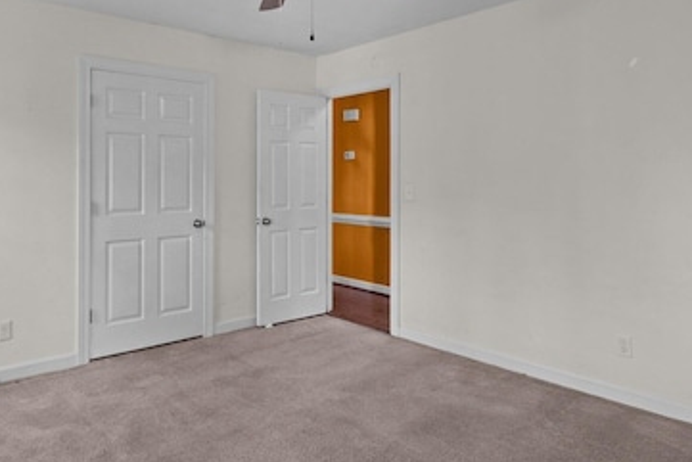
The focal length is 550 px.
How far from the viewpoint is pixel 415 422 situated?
10.2ft

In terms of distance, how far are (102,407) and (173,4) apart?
2.54 m

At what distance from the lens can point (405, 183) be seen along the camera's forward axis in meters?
4.55

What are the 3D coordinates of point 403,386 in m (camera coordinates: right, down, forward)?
(0.32, 0.94, 3.62)

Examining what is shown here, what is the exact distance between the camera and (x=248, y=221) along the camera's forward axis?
4.64 m

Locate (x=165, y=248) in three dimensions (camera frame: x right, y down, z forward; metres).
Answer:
(-1.38, 0.13, 4.08)

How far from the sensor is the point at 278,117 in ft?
15.6

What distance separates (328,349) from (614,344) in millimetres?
1814

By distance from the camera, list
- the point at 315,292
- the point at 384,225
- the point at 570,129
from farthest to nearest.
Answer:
the point at 384,225
the point at 315,292
the point at 570,129

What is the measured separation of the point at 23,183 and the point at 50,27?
1050mm

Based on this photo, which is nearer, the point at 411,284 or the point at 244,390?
the point at 244,390

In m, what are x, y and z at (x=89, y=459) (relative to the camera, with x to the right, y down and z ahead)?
(-1.18, 1.04, 2.48)

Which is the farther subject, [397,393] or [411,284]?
[411,284]

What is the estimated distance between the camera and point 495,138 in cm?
401

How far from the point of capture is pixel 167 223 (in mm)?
4067

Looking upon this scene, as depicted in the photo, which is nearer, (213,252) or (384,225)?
(213,252)

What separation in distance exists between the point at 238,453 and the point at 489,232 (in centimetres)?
231

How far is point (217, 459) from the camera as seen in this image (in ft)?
8.48

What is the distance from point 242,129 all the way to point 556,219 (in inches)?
95.2

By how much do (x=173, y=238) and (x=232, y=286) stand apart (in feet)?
2.33

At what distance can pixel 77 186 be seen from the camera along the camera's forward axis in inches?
138

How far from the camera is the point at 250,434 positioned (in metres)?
2.84

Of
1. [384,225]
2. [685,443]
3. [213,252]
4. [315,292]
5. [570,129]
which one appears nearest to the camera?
[685,443]
